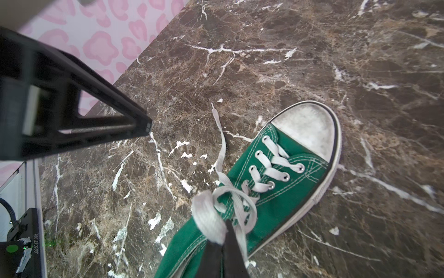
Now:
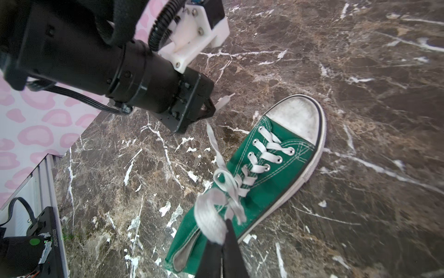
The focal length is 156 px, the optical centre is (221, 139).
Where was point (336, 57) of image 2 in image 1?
[353, 59]
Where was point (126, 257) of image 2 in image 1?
[110, 273]
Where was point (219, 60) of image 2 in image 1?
[221, 56]
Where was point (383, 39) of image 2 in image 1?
[408, 41]
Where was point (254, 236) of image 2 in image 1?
[254, 263]
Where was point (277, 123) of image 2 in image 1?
[284, 134]
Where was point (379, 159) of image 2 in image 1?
[404, 182]
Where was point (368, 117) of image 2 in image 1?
[390, 131]
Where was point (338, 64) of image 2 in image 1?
[355, 67]
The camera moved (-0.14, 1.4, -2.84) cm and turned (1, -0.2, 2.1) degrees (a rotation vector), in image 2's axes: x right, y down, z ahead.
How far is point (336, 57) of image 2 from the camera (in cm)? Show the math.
In image 1: (353, 59)
Lens distortion: small, but non-square pixels can throw off triangulation
Depth ≈ 25.3 cm
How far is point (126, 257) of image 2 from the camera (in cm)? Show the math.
In image 1: (110, 273)
Lens distortion: small, but non-square pixels can throw off triangulation
Depth ≈ 25.3 cm
